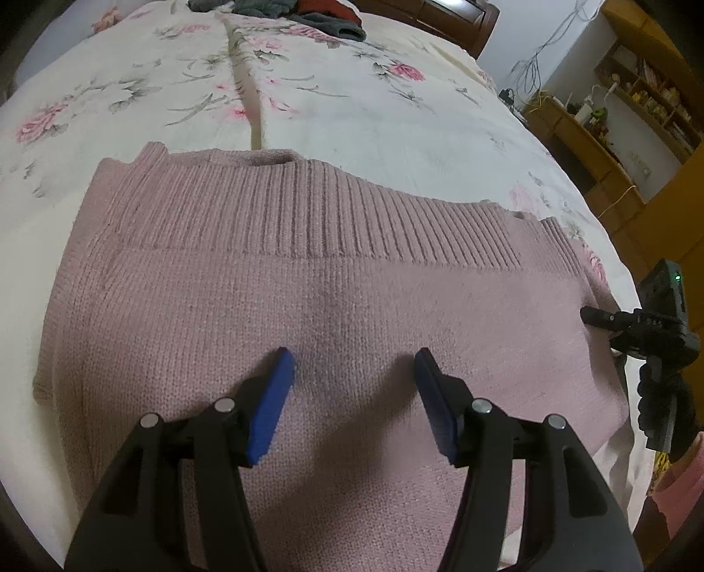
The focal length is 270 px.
(1) How far away from the viewer does point [534, 387] sit?
(1) 140 mm
(2) 199 mm
(3) 99 mm
Solution: 1
(2) Say whether point [283, 256] sits closer to the lens than point [351, 516] does.
(1) Yes
(2) No
Solution: 2
(3) Looking at this photo, what's the depth of point [327, 303]?
(1) 125 mm
(2) 46 mm
(3) 206 mm
(4) 76 mm
Solution: 1
(4) I need to know which of point [122, 269] and point [452, 273] is farther from the camera.
(1) point [452, 273]
(2) point [122, 269]
Solution: 1
(5) does point [319, 251] sit further than 80 mm away from the lens
(1) Yes
(2) No
Solution: 1
(6) What's the 3D distance point [351, 516] to point [319, 251]?
(1) 239 mm
(2) 126 mm
(3) 67 mm
(4) 451 mm
Solution: 2
